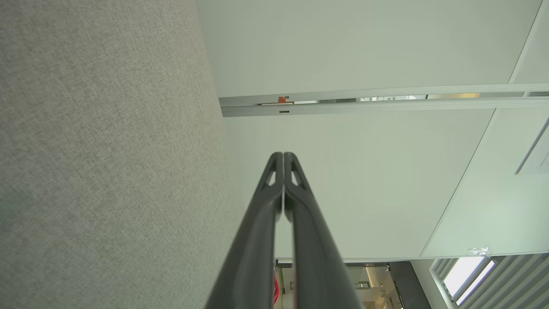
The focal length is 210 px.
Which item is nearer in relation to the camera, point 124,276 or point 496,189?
point 124,276

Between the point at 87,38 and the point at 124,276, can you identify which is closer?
the point at 87,38

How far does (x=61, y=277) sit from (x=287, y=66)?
0.662 metres

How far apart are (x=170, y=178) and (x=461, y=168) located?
1037 millimetres

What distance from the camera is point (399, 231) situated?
102.7cm

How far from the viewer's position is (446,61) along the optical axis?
2.021 feet

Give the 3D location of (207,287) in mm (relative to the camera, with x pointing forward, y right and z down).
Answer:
(321, -104, 220)

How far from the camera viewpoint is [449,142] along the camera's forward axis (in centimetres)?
75.2

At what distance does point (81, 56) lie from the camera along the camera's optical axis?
142mm

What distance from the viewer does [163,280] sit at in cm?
22.2

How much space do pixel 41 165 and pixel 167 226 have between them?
139 mm

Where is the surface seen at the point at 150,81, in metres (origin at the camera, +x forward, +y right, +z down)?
(0.212, -0.127, -0.067)

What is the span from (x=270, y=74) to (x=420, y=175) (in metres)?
0.720

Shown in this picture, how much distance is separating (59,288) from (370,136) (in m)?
0.822

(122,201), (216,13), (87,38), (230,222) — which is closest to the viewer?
(87,38)

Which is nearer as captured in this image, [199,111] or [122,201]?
[122,201]

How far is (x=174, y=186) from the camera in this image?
0.247 metres

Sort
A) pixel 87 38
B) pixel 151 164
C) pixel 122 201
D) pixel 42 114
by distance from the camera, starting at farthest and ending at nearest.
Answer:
1. pixel 151 164
2. pixel 122 201
3. pixel 87 38
4. pixel 42 114

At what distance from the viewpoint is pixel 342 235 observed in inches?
42.29

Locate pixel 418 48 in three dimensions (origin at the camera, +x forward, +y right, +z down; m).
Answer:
(0.605, 0.429, -0.292)

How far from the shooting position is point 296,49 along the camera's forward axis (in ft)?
2.088

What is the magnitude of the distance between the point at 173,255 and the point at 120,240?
87 mm

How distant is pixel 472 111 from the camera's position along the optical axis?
683 mm
